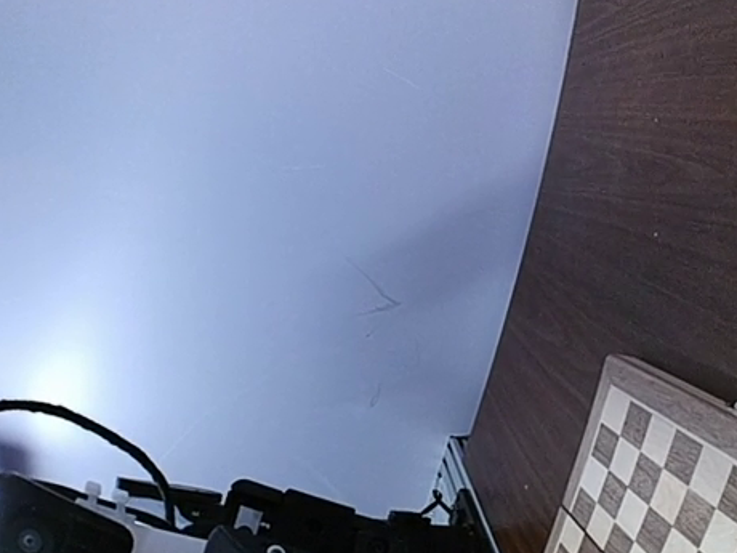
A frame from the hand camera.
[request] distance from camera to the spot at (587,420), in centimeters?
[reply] 47.7 centimeters
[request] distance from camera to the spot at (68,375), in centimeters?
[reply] 75.9 centimeters
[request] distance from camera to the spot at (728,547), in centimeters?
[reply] 24.1 centimeters
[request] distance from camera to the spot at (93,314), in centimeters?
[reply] 73.5 centimeters
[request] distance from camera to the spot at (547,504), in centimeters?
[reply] 50.9 centimeters
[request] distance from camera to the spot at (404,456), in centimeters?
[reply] 83.3 centimeters
